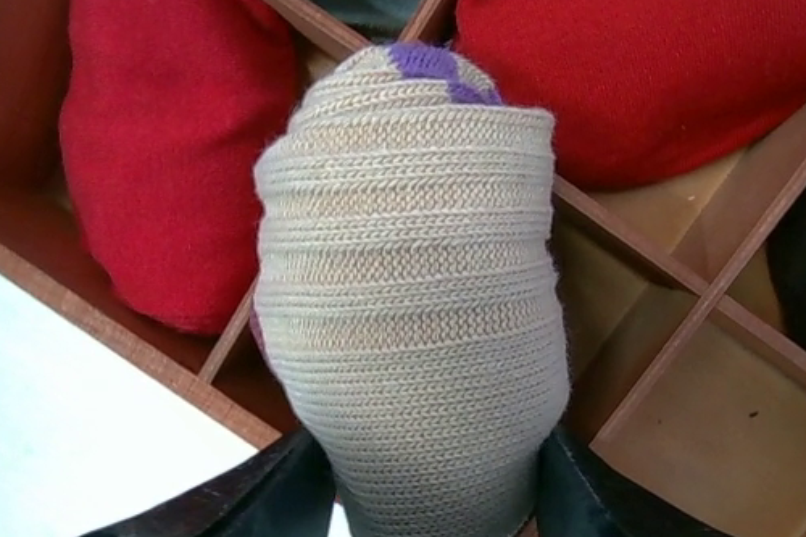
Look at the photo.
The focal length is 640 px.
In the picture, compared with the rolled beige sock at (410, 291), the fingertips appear lower.
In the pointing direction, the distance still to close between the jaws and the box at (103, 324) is 2 centimeters.
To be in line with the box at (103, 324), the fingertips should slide 8 centimeters left.
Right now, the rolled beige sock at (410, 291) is 5 centimeters from the gripper tips.
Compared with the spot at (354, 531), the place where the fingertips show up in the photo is higher.
